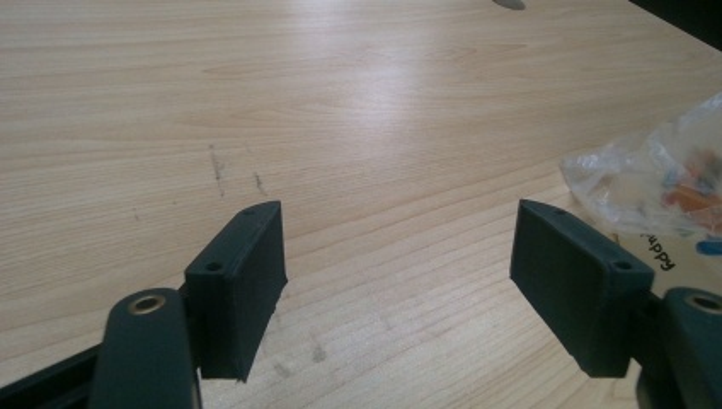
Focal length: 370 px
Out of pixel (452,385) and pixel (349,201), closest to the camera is pixel (452,385).
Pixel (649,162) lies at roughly 0.22 m from the camera.
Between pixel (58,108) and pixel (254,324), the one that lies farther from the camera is pixel (58,108).
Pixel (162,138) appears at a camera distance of 0.22 m.
